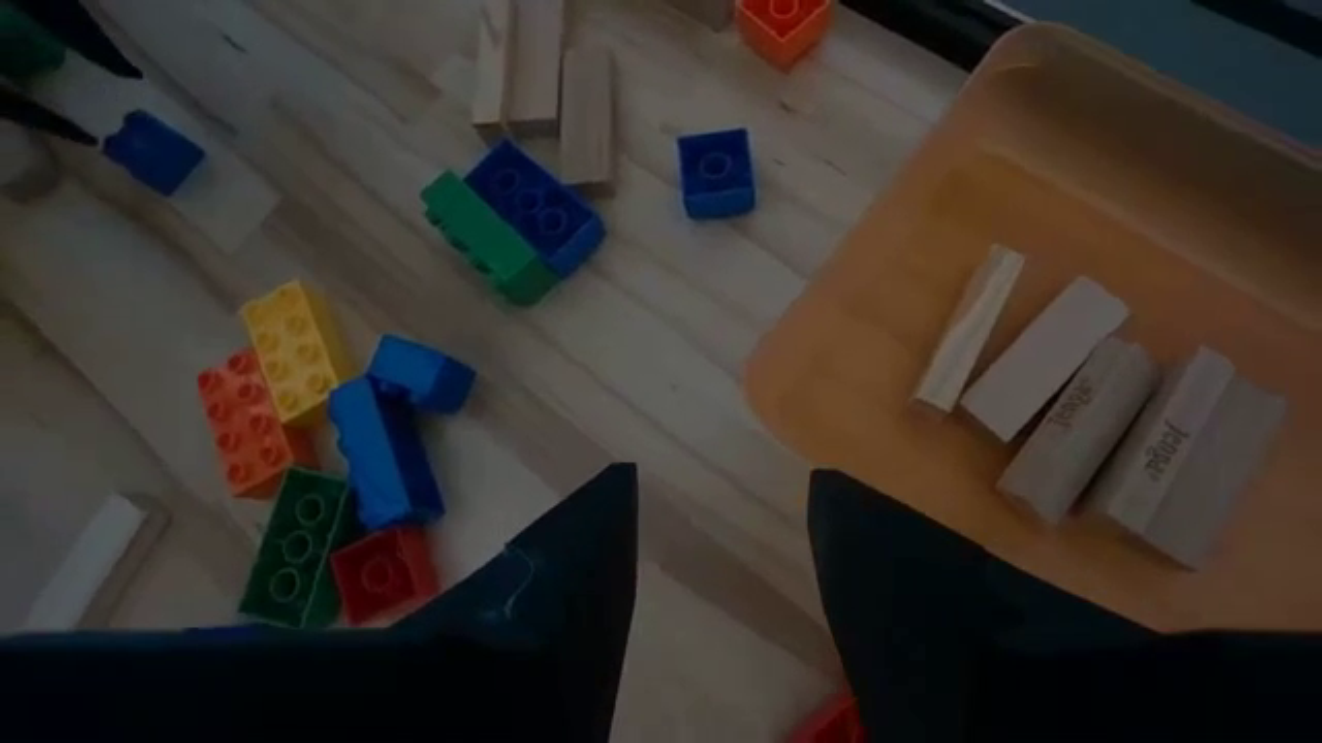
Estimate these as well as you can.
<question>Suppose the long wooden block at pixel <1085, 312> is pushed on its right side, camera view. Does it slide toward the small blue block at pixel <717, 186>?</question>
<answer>Yes.</answer>
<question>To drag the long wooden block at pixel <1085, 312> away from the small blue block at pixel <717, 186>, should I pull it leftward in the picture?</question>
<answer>No.</answer>
